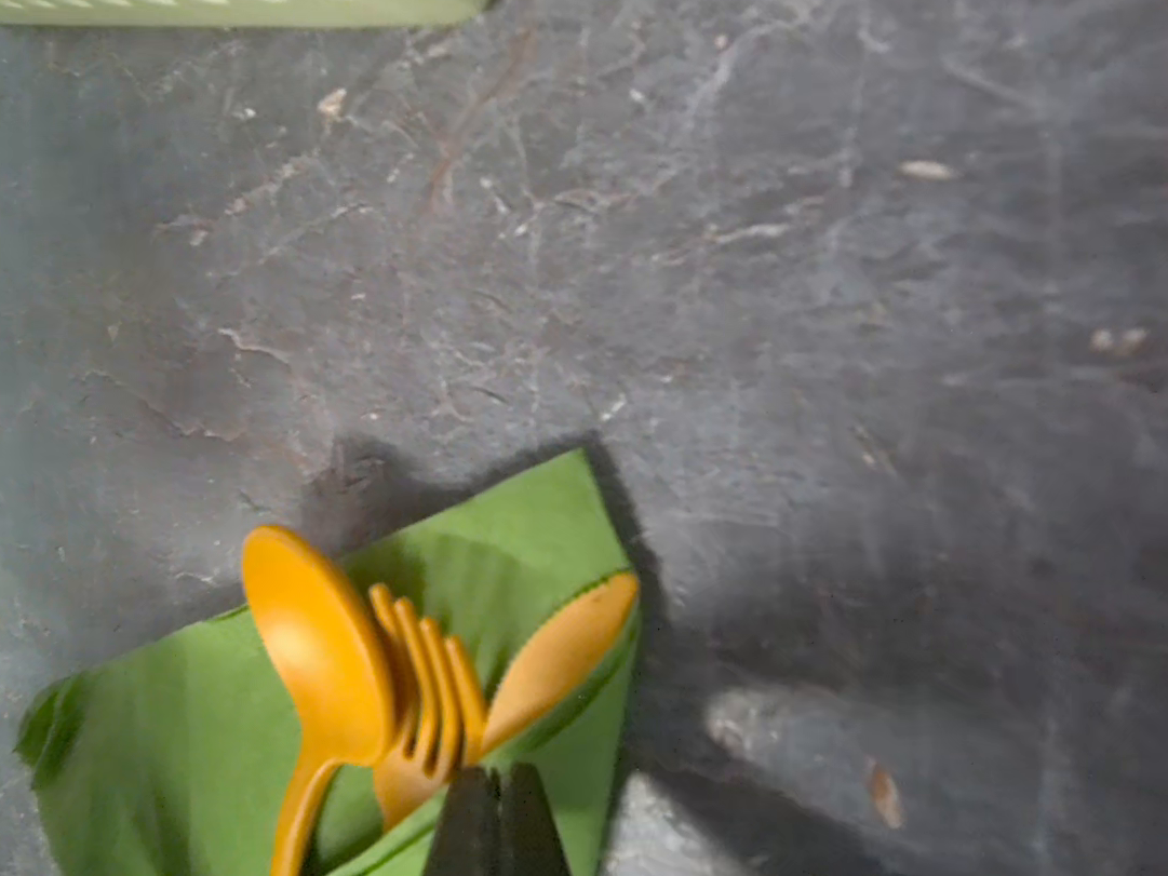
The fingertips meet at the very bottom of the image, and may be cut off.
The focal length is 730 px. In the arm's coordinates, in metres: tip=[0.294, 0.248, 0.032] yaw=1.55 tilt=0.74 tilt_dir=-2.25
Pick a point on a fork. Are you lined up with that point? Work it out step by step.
Fork: at (417, 770)
Going straight down, the gripper lands at: (573, 753)
Offset right in the image: about -0.023 m
Offset up in the image: about -0.004 m
Image right, in the arm's axes = (cos(yaw), sin(yaw)) = (cos(1.55), sin(1.55)) = (0.021, 1.000)
Image up, in the arm's axes = (-sin(yaw), cos(yaw)) = (-1.000, 0.021)
Move = offset right * image right + offset up * image up = -0.023 * (0.021, 1.000) + (-0.004) * (-1.000, 0.021) = (0.004, -0.023) m
New position = tip + move = (0.294, 0.248) + (0.004, -0.023) = (0.298, 0.225) m
Length of the move = sqrt(0.004^2 + (-0.023)^2) = 0.023 m
Lined up (within 0.02 m)? 0.023 >= 0.02, so no
